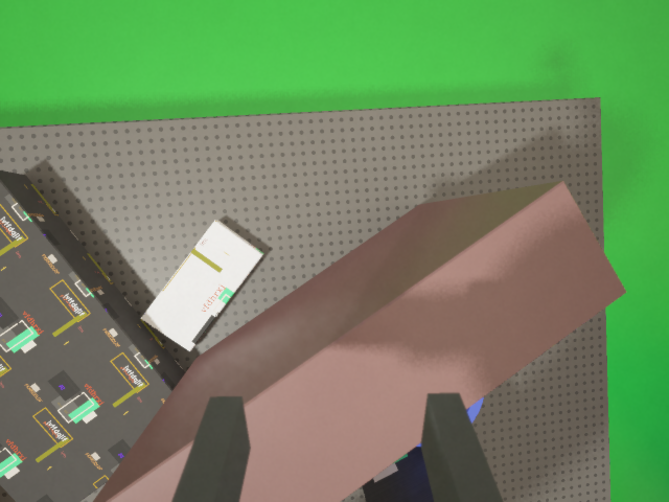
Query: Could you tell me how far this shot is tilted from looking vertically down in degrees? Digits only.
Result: 8
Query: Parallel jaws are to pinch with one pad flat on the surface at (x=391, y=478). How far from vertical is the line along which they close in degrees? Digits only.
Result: 90
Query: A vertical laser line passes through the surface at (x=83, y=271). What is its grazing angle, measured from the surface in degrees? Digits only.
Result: 1
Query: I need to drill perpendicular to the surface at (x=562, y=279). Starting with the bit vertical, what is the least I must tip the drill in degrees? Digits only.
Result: 0
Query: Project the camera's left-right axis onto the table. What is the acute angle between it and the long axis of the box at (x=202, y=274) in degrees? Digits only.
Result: 53
